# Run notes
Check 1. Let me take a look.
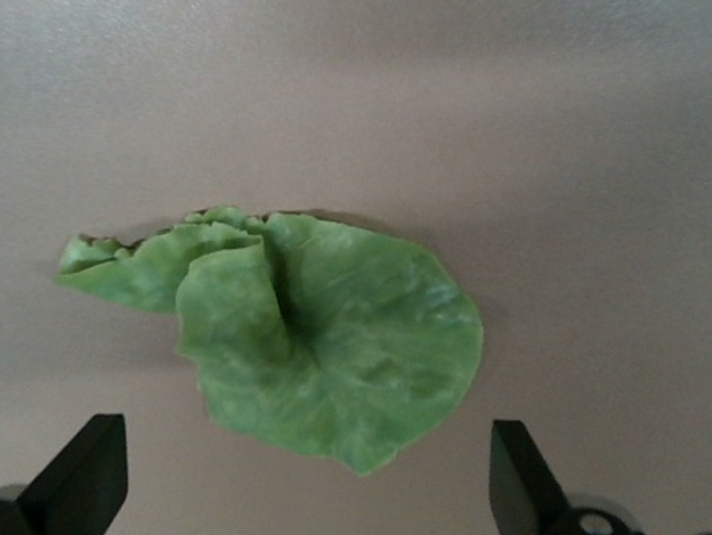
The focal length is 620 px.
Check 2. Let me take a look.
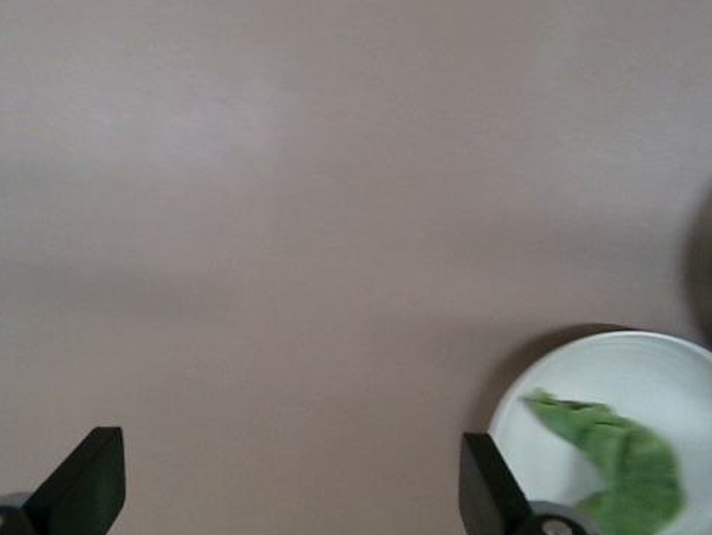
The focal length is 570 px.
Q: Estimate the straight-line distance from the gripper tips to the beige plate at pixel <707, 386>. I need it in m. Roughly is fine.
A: The beige plate at pixel <707, 386> is 0.38 m away.
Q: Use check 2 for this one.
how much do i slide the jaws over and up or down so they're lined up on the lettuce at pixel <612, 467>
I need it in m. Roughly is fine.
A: Correction is 0.22 m right and 0.12 m down.
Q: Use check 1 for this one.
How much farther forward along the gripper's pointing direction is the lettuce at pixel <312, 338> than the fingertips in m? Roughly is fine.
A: Something like 0.06 m.
